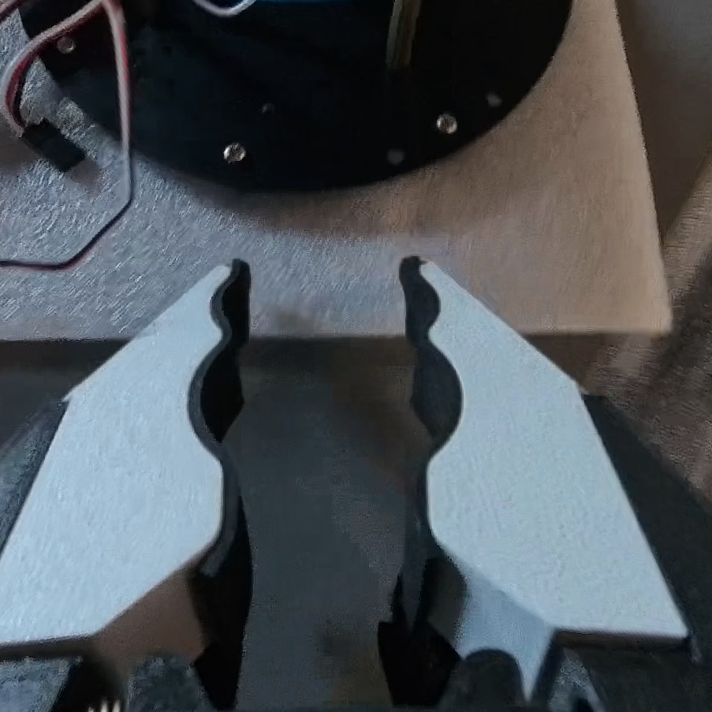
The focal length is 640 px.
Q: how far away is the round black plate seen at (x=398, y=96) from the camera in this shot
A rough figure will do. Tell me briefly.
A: Close to 16 cm.
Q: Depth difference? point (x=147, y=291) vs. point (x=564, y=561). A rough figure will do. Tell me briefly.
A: by 8 cm
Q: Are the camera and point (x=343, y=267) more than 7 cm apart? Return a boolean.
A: True
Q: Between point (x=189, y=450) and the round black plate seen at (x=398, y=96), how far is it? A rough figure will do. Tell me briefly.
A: About 12 cm, straight-line.
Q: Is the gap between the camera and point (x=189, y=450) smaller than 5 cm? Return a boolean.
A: False
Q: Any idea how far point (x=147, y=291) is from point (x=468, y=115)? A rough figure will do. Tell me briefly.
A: Around 10 cm.
